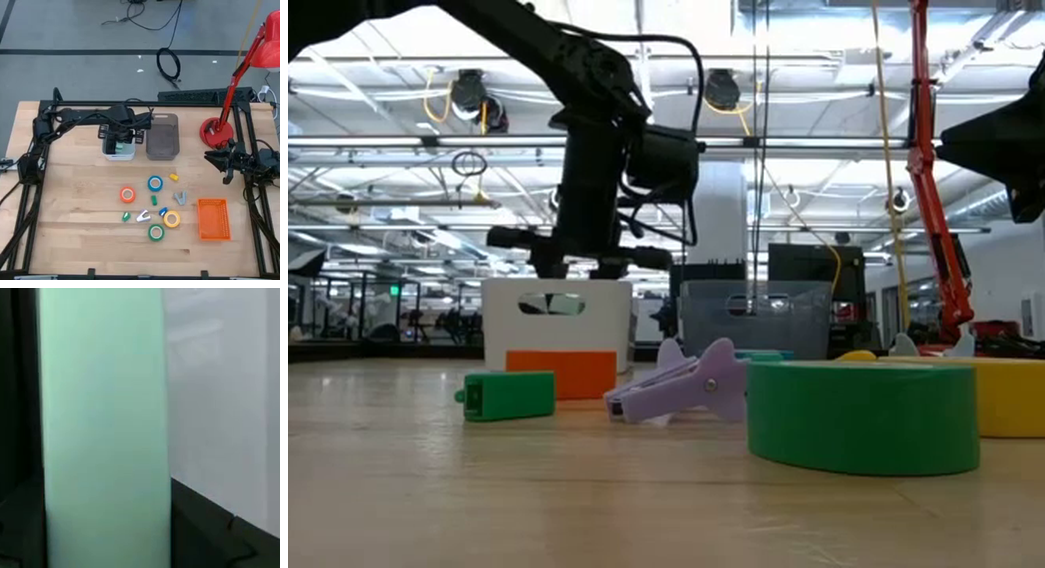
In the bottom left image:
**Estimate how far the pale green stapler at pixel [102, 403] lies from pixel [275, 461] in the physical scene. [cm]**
~8.6 cm

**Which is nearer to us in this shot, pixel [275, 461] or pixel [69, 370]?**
pixel [69, 370]

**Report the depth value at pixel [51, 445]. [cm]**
~7.5 cm

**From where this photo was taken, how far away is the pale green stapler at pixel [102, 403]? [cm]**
~7.9 cm

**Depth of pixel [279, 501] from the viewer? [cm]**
~14.5 cm

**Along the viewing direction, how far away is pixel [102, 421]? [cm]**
~7.9 cm

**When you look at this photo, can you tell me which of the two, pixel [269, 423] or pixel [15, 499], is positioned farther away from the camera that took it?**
pixel [269, 423]

